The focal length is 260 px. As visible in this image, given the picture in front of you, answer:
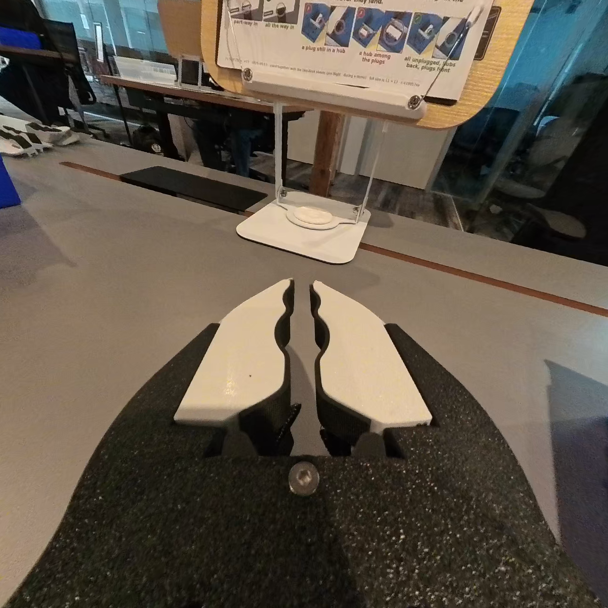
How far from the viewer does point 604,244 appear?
734mm

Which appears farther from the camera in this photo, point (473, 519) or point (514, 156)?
point (514, 156)

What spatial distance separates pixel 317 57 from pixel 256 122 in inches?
59.51

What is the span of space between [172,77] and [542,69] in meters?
3.437

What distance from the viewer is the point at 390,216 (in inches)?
18.69

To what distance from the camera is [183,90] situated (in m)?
1.497

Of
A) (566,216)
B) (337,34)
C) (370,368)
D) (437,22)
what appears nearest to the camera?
(370,368)

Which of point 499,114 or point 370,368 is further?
point 499,114

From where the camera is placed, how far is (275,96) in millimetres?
307

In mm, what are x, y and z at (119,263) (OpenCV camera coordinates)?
(-194, -43, 269)

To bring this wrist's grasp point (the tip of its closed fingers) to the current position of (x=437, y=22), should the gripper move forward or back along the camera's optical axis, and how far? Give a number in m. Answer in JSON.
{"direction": "forward", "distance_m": 0.110}

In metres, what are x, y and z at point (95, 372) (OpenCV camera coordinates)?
(-0.143, 0.047, 0.175)

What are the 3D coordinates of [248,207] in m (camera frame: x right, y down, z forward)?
(-0.092, -0.159, 0.422)

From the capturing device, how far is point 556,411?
197 millimetres

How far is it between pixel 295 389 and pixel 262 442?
4.2 cm

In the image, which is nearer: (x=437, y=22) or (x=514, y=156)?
(x=437, y=22)

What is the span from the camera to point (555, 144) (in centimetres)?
242.2

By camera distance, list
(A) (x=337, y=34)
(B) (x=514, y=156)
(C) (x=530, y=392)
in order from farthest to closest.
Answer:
1. (B) (x=514, y=156)
2. (A) (x=337, y=34)
3. (C) (x=530, y=392)

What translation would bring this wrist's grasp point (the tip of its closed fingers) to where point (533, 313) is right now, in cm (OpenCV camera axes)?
(26.5, 2.1, 15.1)

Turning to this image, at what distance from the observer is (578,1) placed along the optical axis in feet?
7.835

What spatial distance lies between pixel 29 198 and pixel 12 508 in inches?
16.37

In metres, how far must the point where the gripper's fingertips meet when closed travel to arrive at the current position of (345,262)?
0.191

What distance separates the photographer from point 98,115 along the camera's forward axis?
4311 mm

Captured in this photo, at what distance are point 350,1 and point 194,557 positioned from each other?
419 millimetres

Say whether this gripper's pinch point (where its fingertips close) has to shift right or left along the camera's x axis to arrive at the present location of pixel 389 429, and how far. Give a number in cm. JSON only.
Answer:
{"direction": "right", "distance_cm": 2.1}

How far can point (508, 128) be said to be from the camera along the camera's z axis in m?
2.776

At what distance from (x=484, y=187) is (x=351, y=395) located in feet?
13.116
